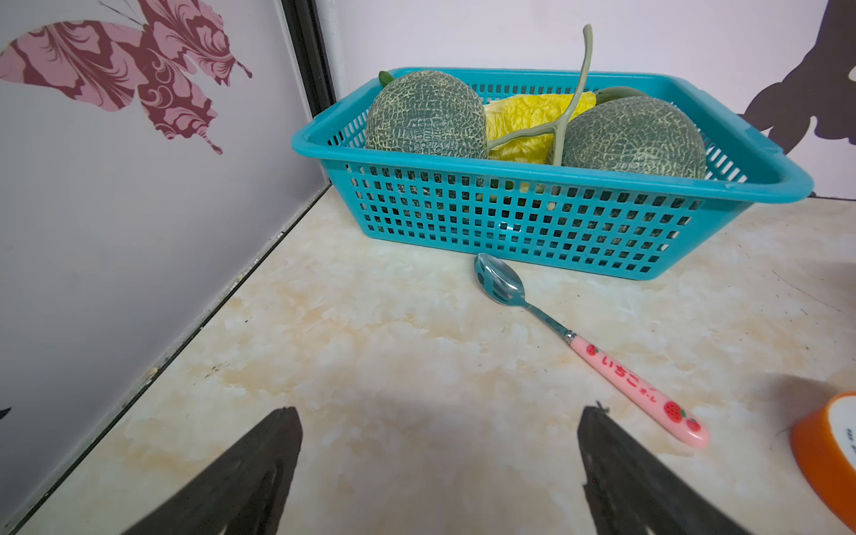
[request] Determine if the end effector, advanced 64mm along its pointing direction, would still be short of the spoon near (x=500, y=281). Reply YES or NO.
[reply] YES.
[request] L/R offset to the spoon from the tips in mm?
[reply] right by 56
